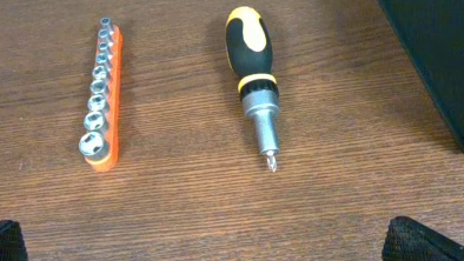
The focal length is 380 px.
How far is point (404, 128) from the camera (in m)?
0.232
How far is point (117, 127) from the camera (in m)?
0.253
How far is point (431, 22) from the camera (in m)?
0.230
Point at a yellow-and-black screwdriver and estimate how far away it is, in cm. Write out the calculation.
Location: (249, 45)
Endpoints: (239, 92), (275, 85)
Span in the image = √((275 - 239)² + (92 - 85)²) = 37 px
True span ≈ 2.2 cm
Distance from the camera = focal length × true span / span in the image = 380 × 2.2 / 37 = 22.6 cm
